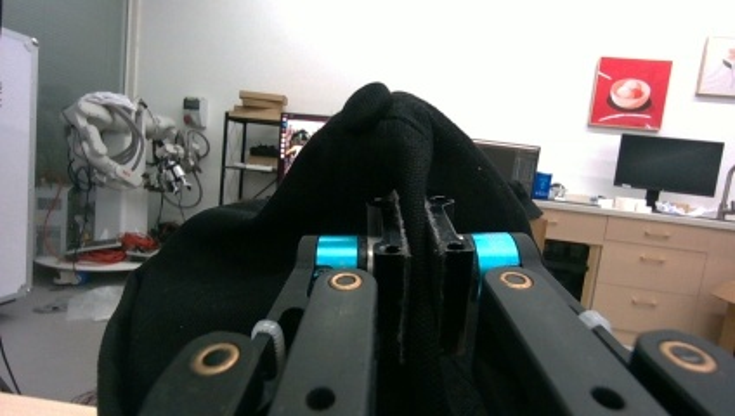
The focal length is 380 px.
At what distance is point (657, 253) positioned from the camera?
225.3 centimetres

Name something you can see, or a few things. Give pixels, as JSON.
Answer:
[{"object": "fabric", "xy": [260, 278]}]

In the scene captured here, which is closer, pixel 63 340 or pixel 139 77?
pixel 63 340

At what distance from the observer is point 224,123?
298.4 cm

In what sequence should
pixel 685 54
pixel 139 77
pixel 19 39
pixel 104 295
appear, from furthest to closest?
pixel 139 77 > pixel 685 54 > pixel 104 295 > pixel 19 39

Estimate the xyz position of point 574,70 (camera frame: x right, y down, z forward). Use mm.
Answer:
(1505, -996, 2723)

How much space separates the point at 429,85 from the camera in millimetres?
2852

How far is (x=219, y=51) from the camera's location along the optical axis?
3.044m

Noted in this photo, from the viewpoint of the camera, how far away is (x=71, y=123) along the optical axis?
2.298 m

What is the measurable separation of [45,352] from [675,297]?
10.861 feet

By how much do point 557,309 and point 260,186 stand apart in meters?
3.361

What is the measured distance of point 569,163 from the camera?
9.040 feet

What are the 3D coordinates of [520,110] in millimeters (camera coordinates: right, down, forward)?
(1135, -719, 2784)

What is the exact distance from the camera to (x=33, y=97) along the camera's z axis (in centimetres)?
178.0

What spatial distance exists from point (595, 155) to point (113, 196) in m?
3.422

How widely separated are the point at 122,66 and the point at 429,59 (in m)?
2.451

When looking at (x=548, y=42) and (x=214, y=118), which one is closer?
(x=548, y=42)

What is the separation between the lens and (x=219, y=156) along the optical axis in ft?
10.257
